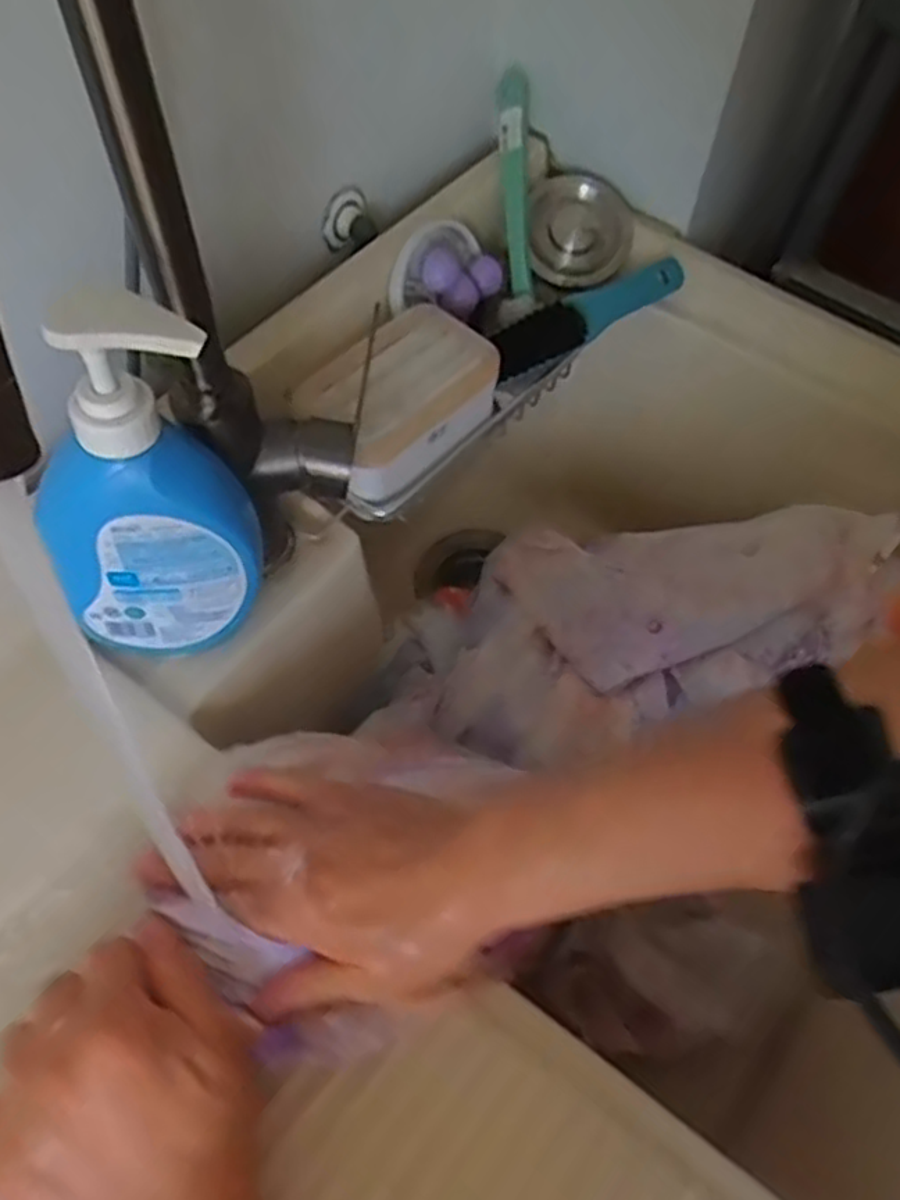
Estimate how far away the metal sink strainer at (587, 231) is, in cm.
64.8
